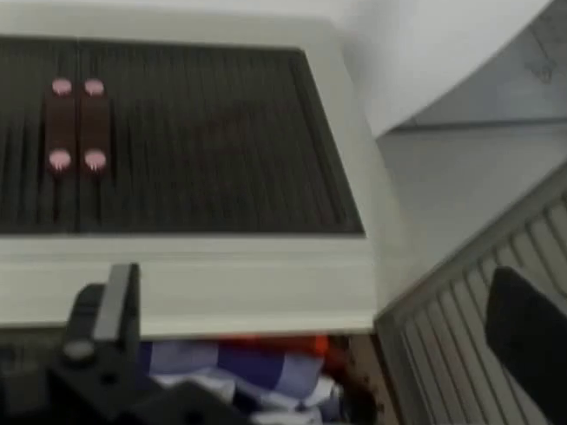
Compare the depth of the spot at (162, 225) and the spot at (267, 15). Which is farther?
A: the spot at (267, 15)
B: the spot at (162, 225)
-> A
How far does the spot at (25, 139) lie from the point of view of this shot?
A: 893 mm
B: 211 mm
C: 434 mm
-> C
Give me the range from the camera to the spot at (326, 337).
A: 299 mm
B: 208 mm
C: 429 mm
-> C
